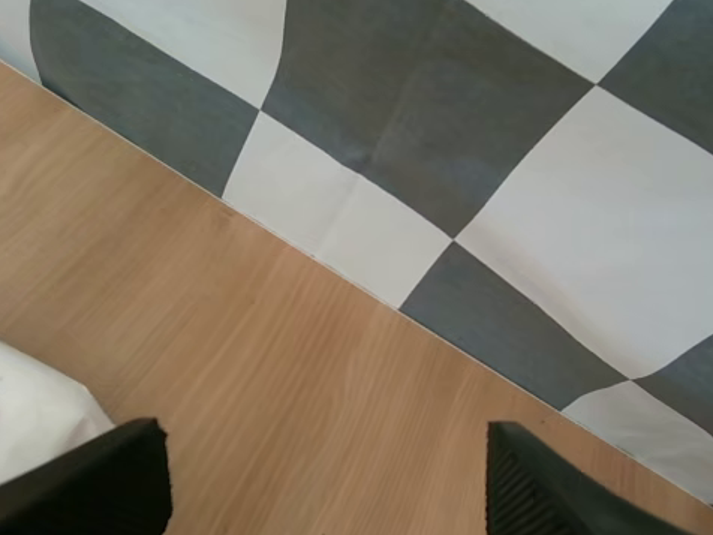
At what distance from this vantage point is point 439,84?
0.304 metres

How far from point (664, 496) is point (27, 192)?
20.35 inches

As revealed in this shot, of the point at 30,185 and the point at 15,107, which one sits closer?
the point at 30,185

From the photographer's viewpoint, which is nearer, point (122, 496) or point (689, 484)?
point (122, 496)

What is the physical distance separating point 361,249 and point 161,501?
1.050 ft

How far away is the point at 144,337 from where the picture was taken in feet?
1.179

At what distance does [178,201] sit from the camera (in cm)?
42.1

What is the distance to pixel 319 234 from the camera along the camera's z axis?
0.429 metres

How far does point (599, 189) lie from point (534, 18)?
0.326 ft

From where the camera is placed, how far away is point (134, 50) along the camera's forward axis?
388 millimetres

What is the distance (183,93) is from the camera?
0.395 meters

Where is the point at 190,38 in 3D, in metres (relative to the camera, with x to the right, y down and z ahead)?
(-0.102, -0.141, 0.368)

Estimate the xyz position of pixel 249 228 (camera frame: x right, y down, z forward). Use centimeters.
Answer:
(-7.8, -2.8, 43.2)

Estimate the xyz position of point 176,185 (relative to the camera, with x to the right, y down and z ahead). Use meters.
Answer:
(-0.129, -0.059, 0.427)

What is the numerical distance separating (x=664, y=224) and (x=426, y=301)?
7.11 inches

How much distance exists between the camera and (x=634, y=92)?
0.849ft

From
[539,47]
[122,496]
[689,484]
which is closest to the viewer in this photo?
[122,496]

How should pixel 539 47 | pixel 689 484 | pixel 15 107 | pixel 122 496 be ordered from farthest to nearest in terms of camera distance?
pixel 689 484 > pixel 15 107 > pixel 539 47 > pixel 122 496

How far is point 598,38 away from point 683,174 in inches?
3.28

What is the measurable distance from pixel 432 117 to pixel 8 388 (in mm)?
246

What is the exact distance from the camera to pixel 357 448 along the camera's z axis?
37.2 cm

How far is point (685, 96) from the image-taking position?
0.823 feet

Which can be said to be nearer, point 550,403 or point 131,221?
point 131,221
